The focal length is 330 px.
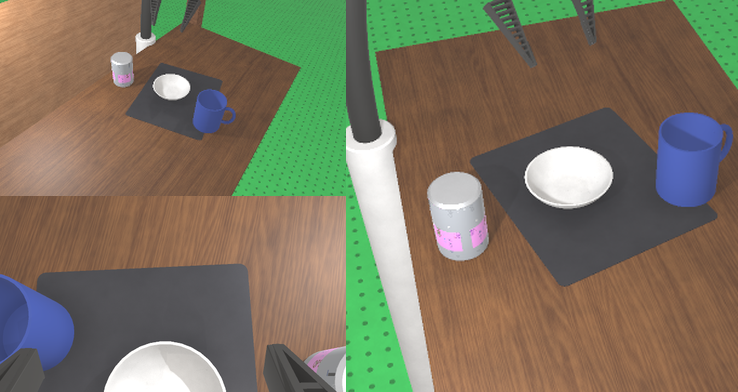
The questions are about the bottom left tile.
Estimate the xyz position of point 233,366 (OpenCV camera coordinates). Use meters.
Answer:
(0.071, 0.084, 0.378)

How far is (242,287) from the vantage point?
0.400m

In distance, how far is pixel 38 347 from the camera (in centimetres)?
32.0

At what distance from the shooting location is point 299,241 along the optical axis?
0.410 meters

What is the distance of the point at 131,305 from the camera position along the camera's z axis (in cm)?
40.4

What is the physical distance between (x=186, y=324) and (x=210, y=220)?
0.453ft

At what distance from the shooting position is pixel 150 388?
1.228 feet

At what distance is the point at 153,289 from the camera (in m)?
0.407

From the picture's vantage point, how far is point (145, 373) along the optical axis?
37.6cm

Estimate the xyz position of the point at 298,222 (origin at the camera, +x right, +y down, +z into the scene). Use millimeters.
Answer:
(159, -90, 417)

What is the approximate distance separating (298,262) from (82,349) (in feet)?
0.936

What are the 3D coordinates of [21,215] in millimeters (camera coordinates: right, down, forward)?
(-203, -105, 445)

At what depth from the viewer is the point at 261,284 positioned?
0.401m

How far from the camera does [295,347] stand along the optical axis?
1.246ft
